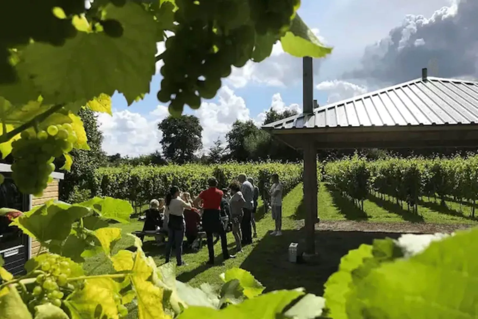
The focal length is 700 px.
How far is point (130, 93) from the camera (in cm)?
120.0
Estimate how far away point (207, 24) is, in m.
1.186
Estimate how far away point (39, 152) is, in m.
1.219
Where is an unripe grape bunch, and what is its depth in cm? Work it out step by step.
Location: (39, 155)
Endpoints: (17, 186), (67, 123)
Size in pixels = sqrt((67 - 17)**2 + (186 - 123)**2) = 80 px
True size ~ 14.0 cm
Depth = focal length * true size / size in pixels = 700 * 14.0 / 80 = 122.5 cm
